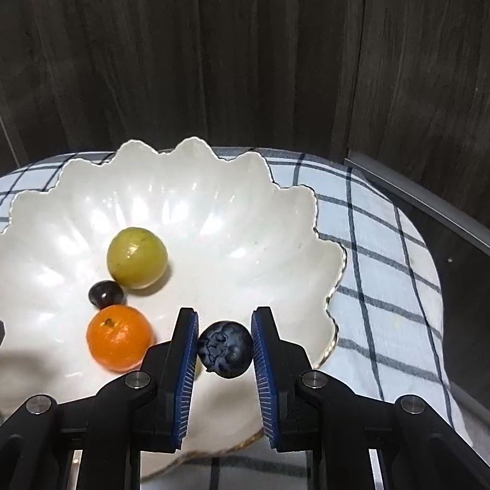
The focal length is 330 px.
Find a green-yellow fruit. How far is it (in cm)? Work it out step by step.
Position in the image: (137, 259)
Edges: (114, 236), (158, 280)
Apparent size = √((158 − 114)² + (280 − 236)²) = 62 px
Actual size ≈ 4.6 cm
Distance from the camera = focal length × actual size / apparent size = 330 × 4.6 / 62 = 24.5 cm
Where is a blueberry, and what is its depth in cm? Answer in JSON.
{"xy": [226, 341], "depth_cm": 11.5}
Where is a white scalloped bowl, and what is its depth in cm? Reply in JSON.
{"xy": [244, 246], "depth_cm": 27.7}
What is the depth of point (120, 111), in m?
0.618
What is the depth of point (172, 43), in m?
0.603
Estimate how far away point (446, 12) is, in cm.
25.9
